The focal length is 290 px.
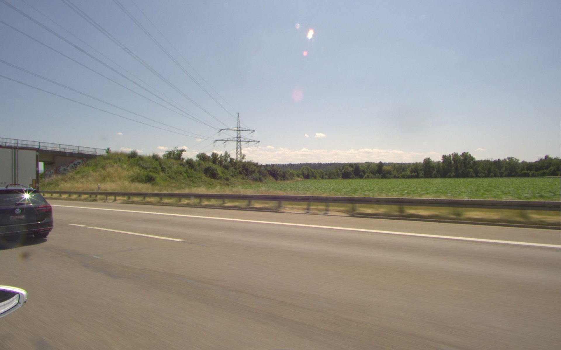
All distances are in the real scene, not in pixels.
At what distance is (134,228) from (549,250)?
1123 centimetres

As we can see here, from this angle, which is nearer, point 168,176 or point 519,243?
point 519,243

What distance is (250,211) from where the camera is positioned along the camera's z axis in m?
15.2

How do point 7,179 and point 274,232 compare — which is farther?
point 7,179

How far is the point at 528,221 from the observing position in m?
9.59

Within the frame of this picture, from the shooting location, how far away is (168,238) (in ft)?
25.9

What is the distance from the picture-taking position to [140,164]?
157ft

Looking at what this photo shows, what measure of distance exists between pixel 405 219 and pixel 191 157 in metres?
56.0

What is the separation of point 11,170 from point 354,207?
2143 centimetres

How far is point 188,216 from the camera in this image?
12.8m

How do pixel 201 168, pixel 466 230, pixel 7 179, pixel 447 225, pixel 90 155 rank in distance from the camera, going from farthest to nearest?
pixel 201 168
pixel 90 155
pixel 7 179
pixel 447 225
pixel 466 230

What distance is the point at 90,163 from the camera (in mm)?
43546

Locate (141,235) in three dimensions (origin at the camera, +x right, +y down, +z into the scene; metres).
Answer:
(-4.06, 1.55, 8.36)

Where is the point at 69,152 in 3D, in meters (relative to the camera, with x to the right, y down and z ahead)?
(-31.85, -4.05, 43.24)

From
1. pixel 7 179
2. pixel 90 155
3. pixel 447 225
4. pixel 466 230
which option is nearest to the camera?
pixel 466 230

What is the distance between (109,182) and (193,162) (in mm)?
26300

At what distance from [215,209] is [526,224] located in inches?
541

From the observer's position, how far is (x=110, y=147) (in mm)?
48263

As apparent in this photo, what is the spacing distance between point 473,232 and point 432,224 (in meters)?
1.63

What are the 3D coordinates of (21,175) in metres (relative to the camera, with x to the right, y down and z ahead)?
(-17.05, -0.29, 18.89)

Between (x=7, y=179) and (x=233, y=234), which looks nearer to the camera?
(x=233, y=234)

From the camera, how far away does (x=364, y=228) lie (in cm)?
948

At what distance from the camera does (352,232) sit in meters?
8.54
